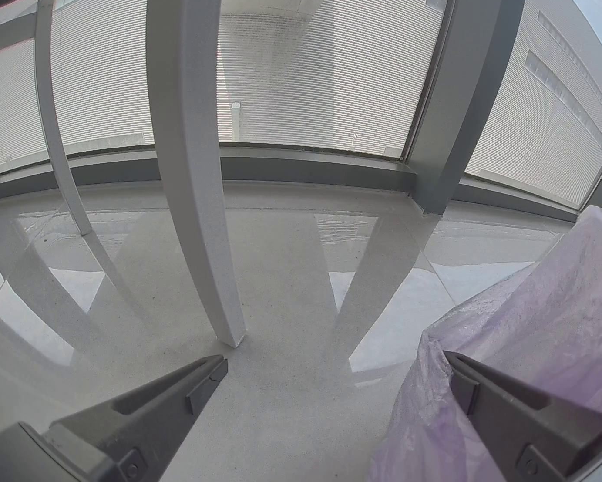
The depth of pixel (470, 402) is 0.055 metres.
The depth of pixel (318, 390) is 0.202 metres.
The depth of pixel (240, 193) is 0.469 metres.
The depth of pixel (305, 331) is 0.254 metres.
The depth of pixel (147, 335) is 0.224 metres.
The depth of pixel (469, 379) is 0.057 metres.
